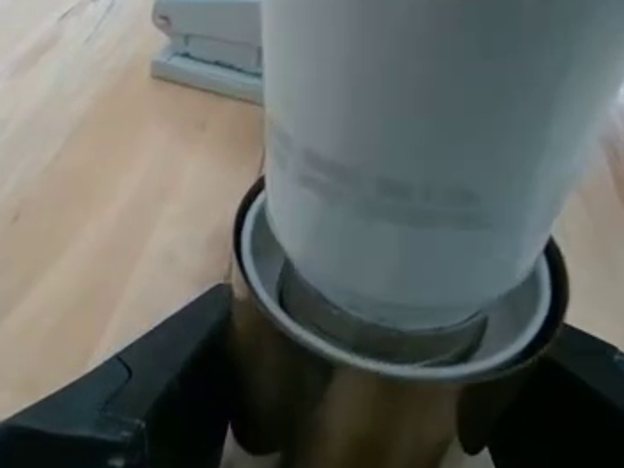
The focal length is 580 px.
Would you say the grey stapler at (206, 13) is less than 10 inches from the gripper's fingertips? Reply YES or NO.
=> YES
